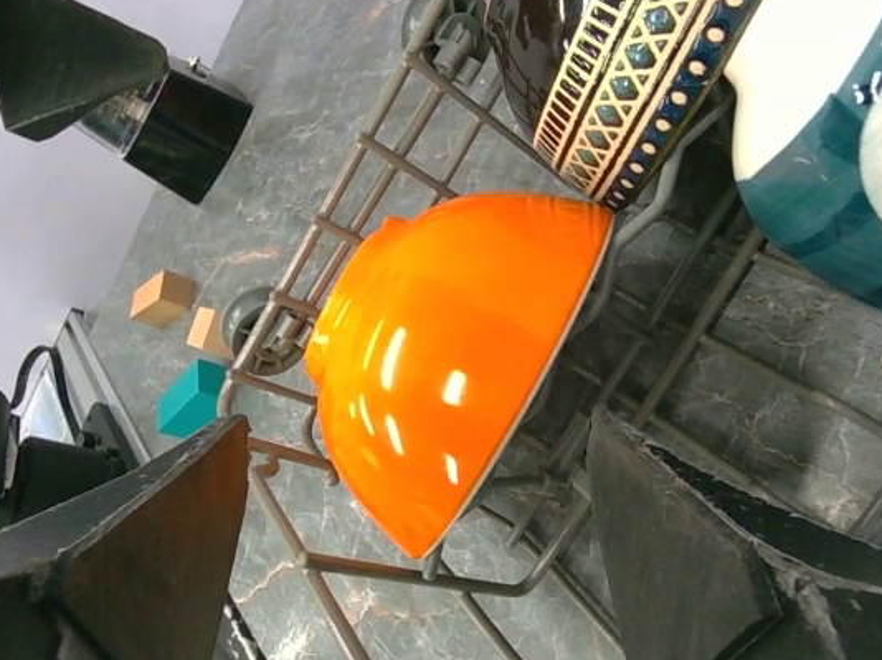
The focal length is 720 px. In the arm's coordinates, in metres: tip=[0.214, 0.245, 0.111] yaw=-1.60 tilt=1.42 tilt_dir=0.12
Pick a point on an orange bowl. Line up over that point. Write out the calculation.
Orange bowl: pixel (445, 322)
Spot straight below the gripper: (478, 451)
Offset right in the image ≈ -0.002 m
Offset up in the image ≈ 0.031 m
Image right, in the arm's axes = (cos(yaw), sin(yaw)) = (cos(-1.60), sin(-1.60)) = (-0.029, -1.000)
Image up, in the arm's axes = (-sin(yaw), cos(yaw)) = (1.000, -0.029)
Move = offset right × image right + offset up × image up = -0.002 × (-0.029, -1.000) + 0.031 × (1.000, -0.029) = (0.031, 0.001) m
Goal = tip + move = (0.214, 0.245) + (0.031, 0.001) = (0.245, 0.246) m
Distance to move = √(0.031² + 0.001²) = 0.031 m
Lined up already (within 0.02 m)? 0.031 ≥ 0.02, so no
